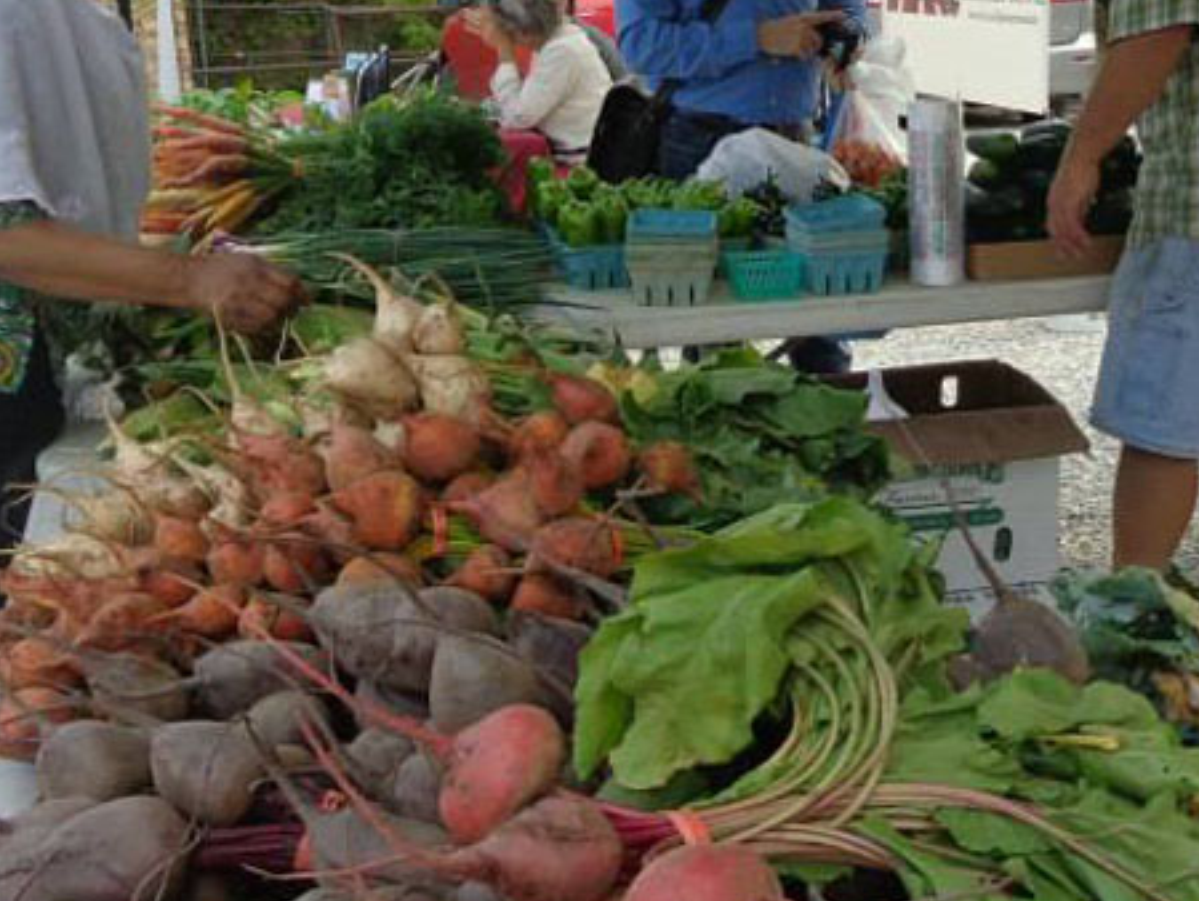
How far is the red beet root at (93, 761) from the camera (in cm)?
129.6
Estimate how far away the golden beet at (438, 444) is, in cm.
178.8
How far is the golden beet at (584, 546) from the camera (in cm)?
154.0
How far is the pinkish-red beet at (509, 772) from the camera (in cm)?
112.2
